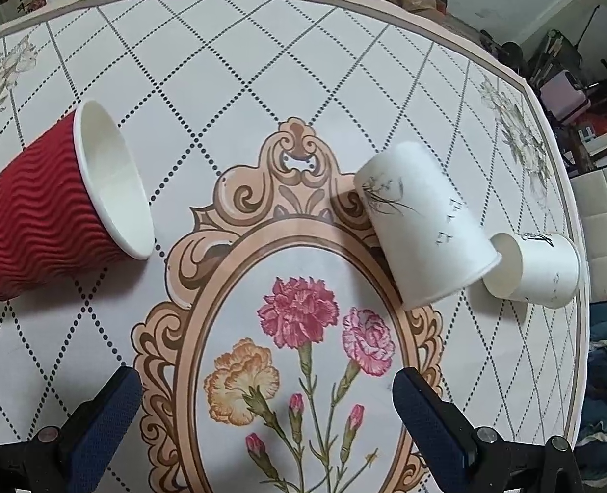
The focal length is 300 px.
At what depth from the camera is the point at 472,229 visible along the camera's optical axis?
0.502 feet

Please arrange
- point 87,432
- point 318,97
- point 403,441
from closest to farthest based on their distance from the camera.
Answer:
point 87,432, point 403,441, point 318,97

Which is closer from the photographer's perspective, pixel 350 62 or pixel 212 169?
pixel 212 169

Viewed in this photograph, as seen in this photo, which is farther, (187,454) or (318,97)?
(318,97)

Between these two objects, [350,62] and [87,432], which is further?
[350,62]

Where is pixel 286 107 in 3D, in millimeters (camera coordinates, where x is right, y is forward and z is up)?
(-10, 212, 106)

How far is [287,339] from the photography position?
0.578 feet

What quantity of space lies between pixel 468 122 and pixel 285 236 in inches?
9.96

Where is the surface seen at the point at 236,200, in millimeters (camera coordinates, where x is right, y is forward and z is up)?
(-41, 187, 30)

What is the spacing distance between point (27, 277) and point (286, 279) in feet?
0.48

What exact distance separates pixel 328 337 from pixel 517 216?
0.844 feet

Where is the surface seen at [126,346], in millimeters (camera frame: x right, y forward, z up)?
(-103, 148, -57)

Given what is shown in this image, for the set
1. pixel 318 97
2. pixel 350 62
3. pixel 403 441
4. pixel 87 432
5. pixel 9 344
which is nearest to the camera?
pixel 87 432

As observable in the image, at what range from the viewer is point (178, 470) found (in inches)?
5.43

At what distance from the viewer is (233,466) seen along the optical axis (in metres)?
0.15

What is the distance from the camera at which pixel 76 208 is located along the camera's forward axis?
0.297 feet

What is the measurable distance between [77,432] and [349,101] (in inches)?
10.52

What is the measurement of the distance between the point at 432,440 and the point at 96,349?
0.18 meters

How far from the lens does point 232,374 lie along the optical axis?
162mm

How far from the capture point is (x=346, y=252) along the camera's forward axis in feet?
0.66

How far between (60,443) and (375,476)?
209mm

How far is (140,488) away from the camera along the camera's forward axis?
126 mm

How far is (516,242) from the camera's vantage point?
195 millimetres
